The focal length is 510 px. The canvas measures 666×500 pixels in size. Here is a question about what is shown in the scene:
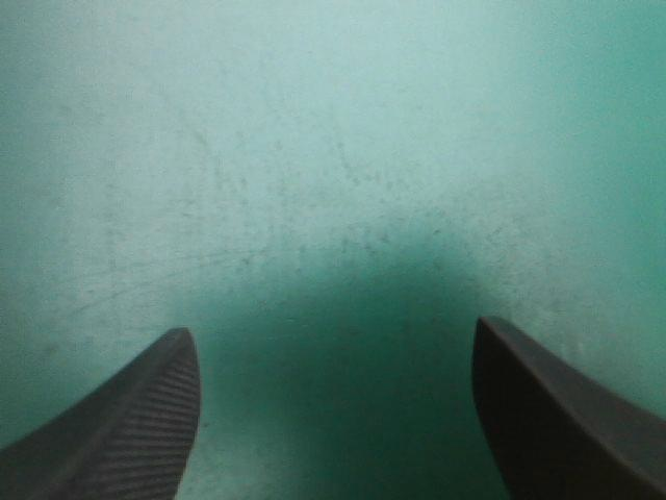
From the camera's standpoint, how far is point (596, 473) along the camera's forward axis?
2.72 inches

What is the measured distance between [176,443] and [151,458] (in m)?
0.011

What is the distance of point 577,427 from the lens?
0.075 m

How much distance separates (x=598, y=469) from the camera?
2.69 inches

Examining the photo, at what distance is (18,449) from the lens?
7.2 centimetres

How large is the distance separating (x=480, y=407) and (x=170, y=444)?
0.065m

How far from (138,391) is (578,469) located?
0.069m

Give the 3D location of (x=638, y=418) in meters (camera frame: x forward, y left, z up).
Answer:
(0.076, -0.045, -0.028)

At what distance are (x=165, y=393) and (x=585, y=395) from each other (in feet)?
0.242

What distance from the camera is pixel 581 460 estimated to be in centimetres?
7.3

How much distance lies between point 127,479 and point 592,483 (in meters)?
0.068

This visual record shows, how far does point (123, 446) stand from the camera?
3.16 inches

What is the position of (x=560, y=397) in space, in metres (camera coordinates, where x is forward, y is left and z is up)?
(0.082, -0.037, -0.027)

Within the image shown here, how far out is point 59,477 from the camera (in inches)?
2.52

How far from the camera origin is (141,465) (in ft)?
0.287

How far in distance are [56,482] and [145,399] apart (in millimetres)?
27

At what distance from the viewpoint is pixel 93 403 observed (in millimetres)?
84

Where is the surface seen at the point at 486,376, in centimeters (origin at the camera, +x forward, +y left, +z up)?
(11.0, -3.3, -3.2)
